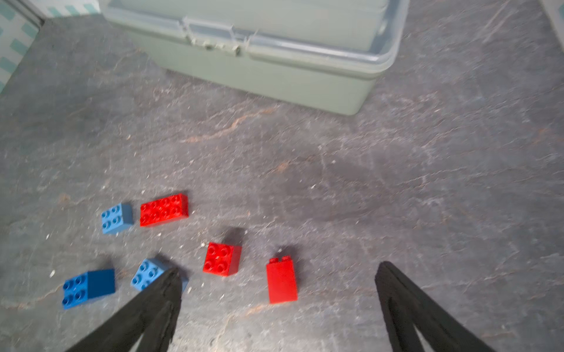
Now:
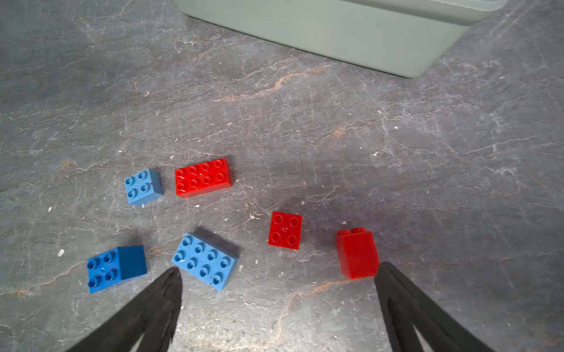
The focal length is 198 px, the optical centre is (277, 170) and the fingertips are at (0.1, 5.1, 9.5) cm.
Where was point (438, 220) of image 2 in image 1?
[365, 249]
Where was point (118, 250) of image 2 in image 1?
[87, 274]
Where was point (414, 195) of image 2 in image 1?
[344, 225]
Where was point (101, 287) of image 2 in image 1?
[72, 305]
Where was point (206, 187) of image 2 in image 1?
[164, 219]
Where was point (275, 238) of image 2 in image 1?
[207, 266]
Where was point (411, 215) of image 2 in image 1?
[340, 244]
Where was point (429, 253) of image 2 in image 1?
[353, 280]
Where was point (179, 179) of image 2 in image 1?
[143, 212]
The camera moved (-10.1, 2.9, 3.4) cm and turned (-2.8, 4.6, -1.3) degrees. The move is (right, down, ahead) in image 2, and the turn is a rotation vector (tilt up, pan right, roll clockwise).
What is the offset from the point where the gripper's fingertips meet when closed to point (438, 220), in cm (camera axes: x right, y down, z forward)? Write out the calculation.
Match in image 1: (365, 249)
Lens distortion: small
Corrected for the turn = (365, 249) rotated by (2.8, -4.6, 1.3) degrees = (344, 237)
Parallax in x = 344 − 438 = -94 px
Pixels from centre = 344 − 277 = 67 px
Depth = (focal length × move right − pixels from centre × move ahead) ÷ parallax = (198 × (-10.1) − 67 × 3.4) ÷ (-94) = (-1999.8 − 227.8) ÷ (-94) = -2227.6 ÷ (-94) = 23.7 cm
Right of the camera ≈ 19.4 cm
Down from the camera ≈ 5.6 cm
Offset = (right, down, depth) − fingertips = (19.4, 5.6, 23.7) − (0.1, 5.1, 9.5) = (19.3, 0.5, 14.2) cm
Between the fingers? no
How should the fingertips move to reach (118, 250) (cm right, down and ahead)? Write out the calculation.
Match in image 1: (87, 274)
Lens distortion: small
Corrected for the turn = (87, 274) rotated by (2.8, -4.6, 1.3) degrees = (57, 265)
Parallax in x = 57 − 118 = -61 px
Pixels from centre = 57 − 277 = -220 px
Depth = (focal length × move right − pixels from centre × move ahead) ÷ parallax = (198 × (-10.1) − (-220) × 3.4) ÷ (-61) = (-1999.8 − (-748)) ÷ (-61) = -1251.8 ÷ (-61) = 20.5 cm
Right of the camera ≈ -16.6 cm
Down from the camera ≈ 7.7 cm
Offset = (right, down, depth) − fingertips = (-16.6, 7.7, 20.5) − (0.1, 5.1, 9.5) = (-16.7, 2.6, 11.0) cm
Between the fingers? no
